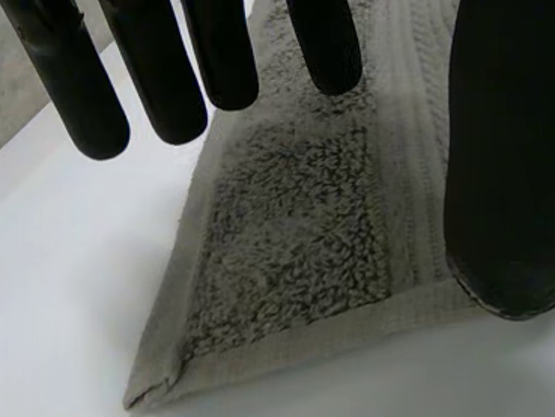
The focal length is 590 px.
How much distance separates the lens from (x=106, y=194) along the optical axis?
26.8cm

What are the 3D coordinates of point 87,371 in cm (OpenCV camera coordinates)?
(-5.7, 4.9, 17.9)

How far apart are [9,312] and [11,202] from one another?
0.13 m

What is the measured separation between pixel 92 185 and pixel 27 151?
0.580 ft

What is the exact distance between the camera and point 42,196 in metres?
0.33

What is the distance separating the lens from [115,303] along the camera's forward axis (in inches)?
7.74

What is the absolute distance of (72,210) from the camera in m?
0.28

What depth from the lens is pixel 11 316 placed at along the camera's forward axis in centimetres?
23.9

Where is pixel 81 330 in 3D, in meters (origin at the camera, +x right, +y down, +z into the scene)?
(-0.064, 0.040, 0.198)

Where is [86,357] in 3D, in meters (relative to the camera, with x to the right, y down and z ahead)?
(-0.059, 0.046, 0.186)

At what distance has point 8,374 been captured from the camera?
0.21 meters

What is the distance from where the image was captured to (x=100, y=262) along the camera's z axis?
22.4cm

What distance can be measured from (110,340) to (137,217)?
0.06m

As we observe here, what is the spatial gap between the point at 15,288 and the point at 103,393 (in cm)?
11.3

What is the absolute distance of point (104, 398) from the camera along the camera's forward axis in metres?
0.17

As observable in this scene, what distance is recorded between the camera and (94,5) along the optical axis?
53.7cm
